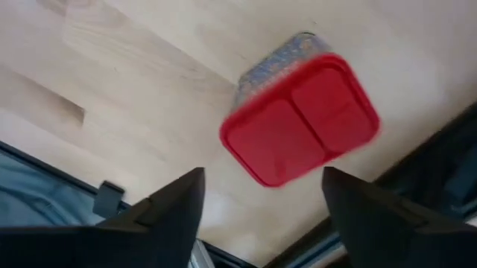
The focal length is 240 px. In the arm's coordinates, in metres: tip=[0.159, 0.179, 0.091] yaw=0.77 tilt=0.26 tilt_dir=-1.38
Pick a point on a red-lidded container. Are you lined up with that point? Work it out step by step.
Red-lidded container: pixel (301, 118)
Going straight down, the gripper lands at: (271, 92)
Offset right in the picture: about 0.015 m
Offset up in the picture: about 0.022 m (measured parallel to the ground, though from here the point appears below the landing spot)
Picture right, in the arm's axes = (cos(yaw), sin(yaw)) = (cos(0.77), sin(0.77)) = (0.718, 0.696)
Picture up, in the arm's axes = (-sin(yaw), cos(yaw)) = (-0.696, 0.718)
Move = offset right * picture right + offset up * picture up = 0.015 * (0.718, 0.696) + 0.022 * (-0.696, 0.718) = (-0.005, 0.026) m
Target = tip + move = (0.159, 0.179) + (-0.005, 0.026) = (0.154, 0.205) m
Distance to move = sqrt((-0.005)^2 + 0.026^2) = 0.026 m
Lined up (within 0.02 m)? 0.026 >= 0.02, so no
